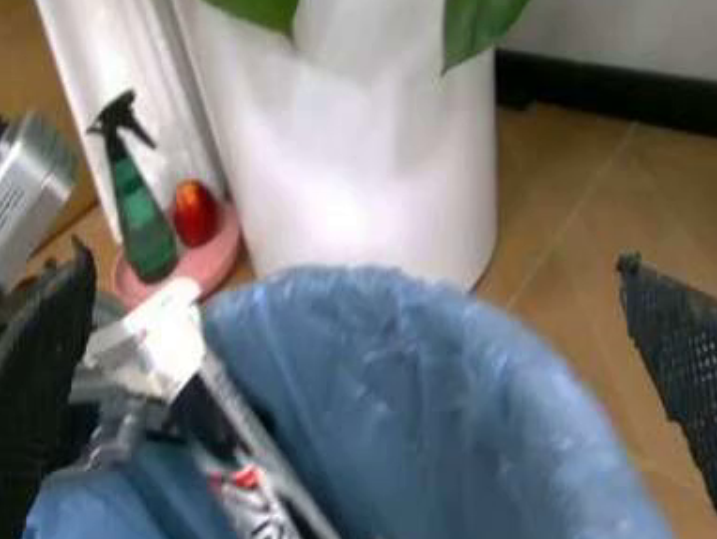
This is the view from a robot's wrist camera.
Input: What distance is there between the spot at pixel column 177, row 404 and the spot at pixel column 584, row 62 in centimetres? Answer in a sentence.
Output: The straight-line distance between the spot at pixel column 177, row 404 and the spot at pixel column 584, row 62 is 88.8 cm.
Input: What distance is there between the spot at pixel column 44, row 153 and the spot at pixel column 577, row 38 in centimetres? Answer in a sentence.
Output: The straight-line distance between the spot at pixel column 44, row 153 and the spot at pixel column 577, row 38 is 86.5 cm.
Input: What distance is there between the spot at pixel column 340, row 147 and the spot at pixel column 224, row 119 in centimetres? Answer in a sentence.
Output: The straight-line distance between the spot at pixel column 340, row 147 and the spot at pixel column 224, row 119 is 15.0 cm.
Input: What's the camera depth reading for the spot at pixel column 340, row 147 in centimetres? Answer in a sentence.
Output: Seen from the camera, the spot at pixel column 340, row 147 lies at a depth of 62.4 cm.
